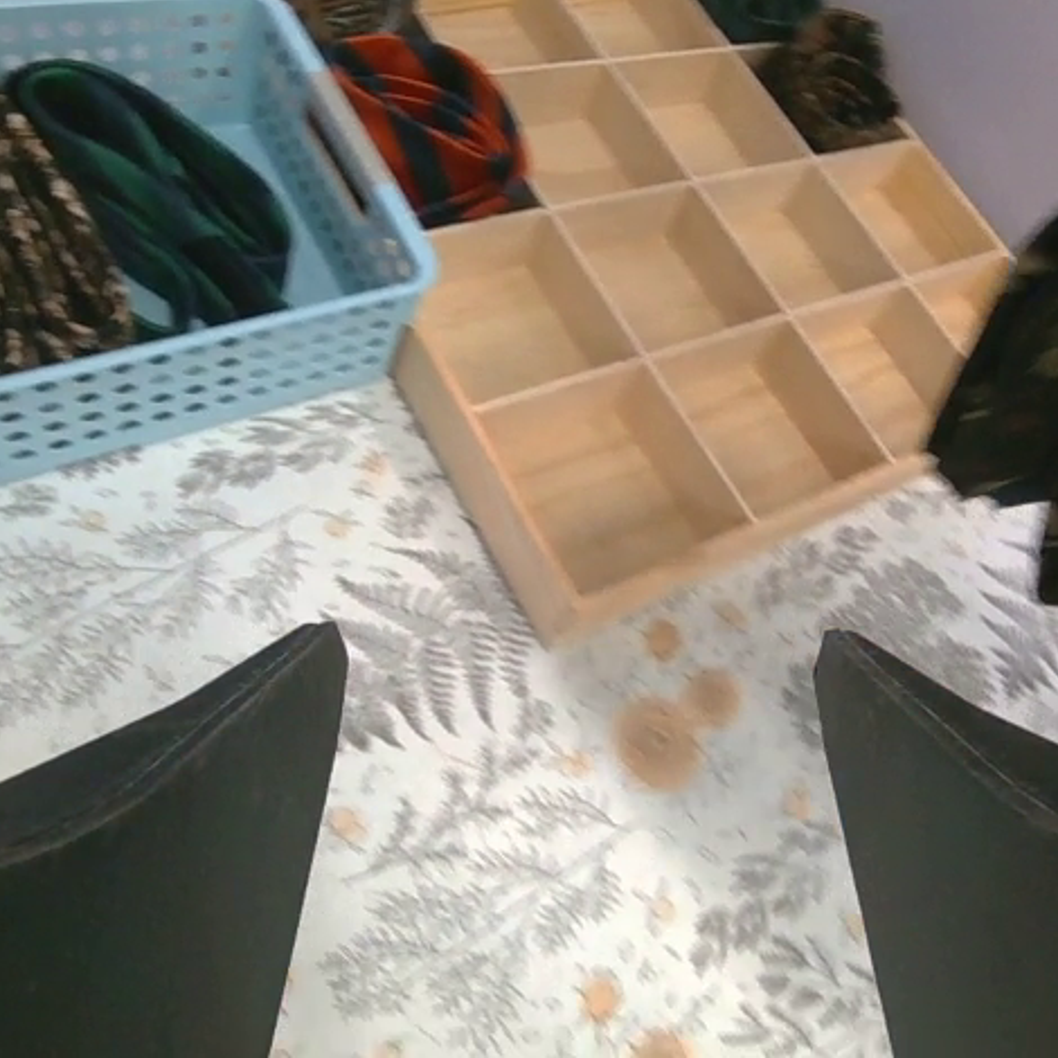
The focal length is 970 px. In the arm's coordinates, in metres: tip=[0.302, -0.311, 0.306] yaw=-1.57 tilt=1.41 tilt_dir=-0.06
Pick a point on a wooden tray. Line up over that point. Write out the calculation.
Wooden tray: pixel (617, 377)
Going straight down, the gripper lands at: (347, 918)
Offset right in the image ≈ 0.102 m
Offset up in the image ≈ 0.272 m
Image right, in the arm's axes = (cos(yaw), sin(yaw)) = (cos(-1.57), sin(-1.57)) = (0.001, -1.000)
Image up, in the arm's axes = (-sin(yaw), cos(yaw)) = (1.000, 0.001)
Move = offset right × image right + offset up × image up = 0.102 × (0.001, -1.000) + 0.272 × (1.000, 0.001) = (0.272, -0.102) m
New position = tip + move = (0.302, -0.311) + (0.272, -0.102) = (0.574, -0.413) m
Distance to move = √(0.272² + (-0.102)²) = 0.290 m
Lined up already (within 0.02 m)? 0.290 ≥ 0.02, so no
